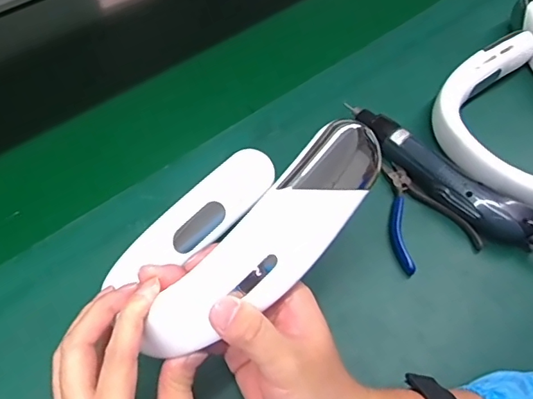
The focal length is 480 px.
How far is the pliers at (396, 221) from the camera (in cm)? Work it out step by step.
Edge pixels: (384, 162), (481, 249)
Real size across the line of sight: about 12.9 cm
Size in the image = sqrt((481 - 384)^2 + (249 - 162)^2) = 130 px
Distance from the camera = focal length * real size / size in the image = 480 * 12.9 / 130 = 47.6 cm
